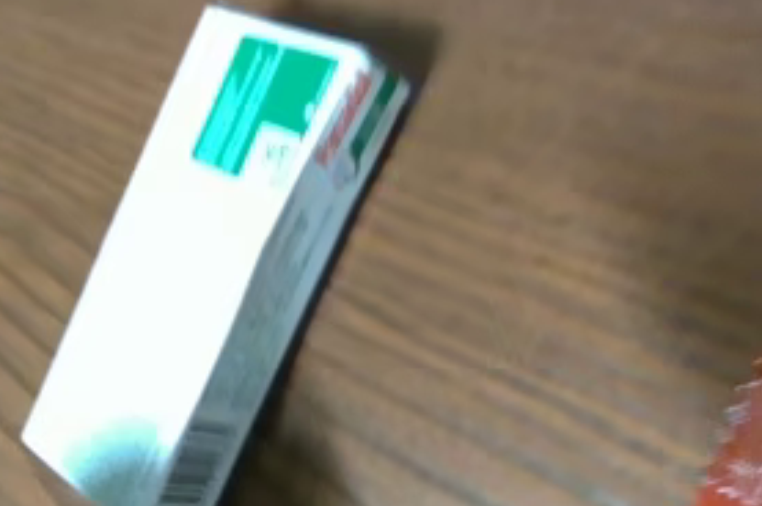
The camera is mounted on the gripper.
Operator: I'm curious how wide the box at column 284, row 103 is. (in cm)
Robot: roughly 5cm
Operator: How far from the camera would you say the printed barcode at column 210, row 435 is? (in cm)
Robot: roughly 20cm
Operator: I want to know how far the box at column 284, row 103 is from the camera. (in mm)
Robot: roughly 197mm
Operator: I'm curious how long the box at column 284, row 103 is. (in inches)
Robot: roughly 5in
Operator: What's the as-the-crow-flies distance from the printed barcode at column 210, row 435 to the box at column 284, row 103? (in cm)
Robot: roughly 8cm
